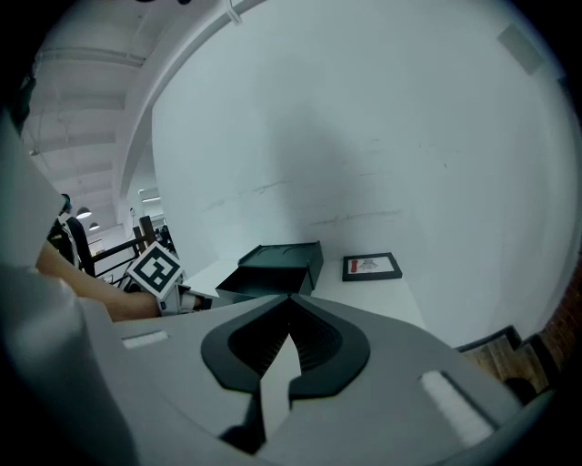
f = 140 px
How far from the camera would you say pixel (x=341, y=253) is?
0.422 m.
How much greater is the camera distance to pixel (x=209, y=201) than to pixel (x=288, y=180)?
0.158 m.
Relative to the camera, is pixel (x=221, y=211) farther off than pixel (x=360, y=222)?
Yes.
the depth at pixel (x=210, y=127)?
0.457 m.
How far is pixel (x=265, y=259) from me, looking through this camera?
0.411 m.
